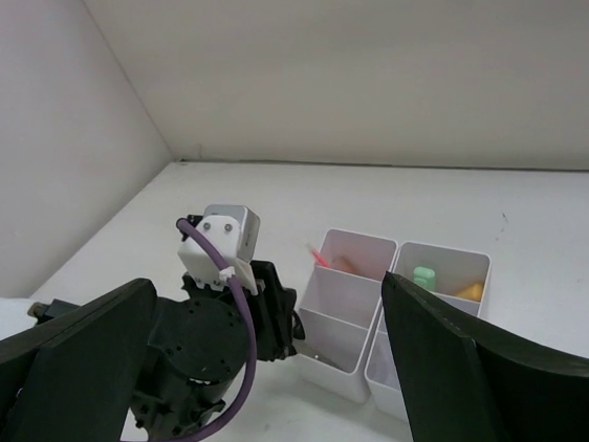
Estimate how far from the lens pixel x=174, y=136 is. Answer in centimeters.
111.6 cm
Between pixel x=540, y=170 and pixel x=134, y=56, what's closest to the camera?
pixel x=540, y=170
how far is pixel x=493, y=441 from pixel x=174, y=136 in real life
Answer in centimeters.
113.6 cm
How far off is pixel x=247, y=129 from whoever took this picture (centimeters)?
97.0 cm
